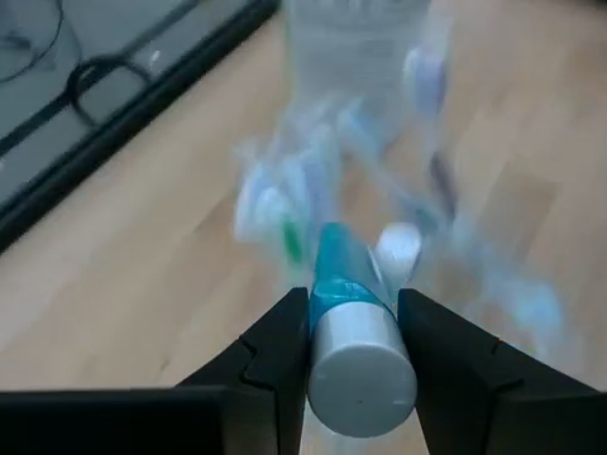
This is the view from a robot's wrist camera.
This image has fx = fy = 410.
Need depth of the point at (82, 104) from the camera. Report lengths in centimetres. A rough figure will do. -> About 140 centimetres.
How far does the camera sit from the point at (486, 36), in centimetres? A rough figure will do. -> Approximately 43 centimetres.
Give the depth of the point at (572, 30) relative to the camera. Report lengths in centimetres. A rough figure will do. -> I'd estimate 43 centimetres.
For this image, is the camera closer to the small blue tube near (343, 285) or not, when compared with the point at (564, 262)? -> Yes
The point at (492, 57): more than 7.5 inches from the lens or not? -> Yes
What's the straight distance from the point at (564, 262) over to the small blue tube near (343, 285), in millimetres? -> They're about 278 millimetres apart.
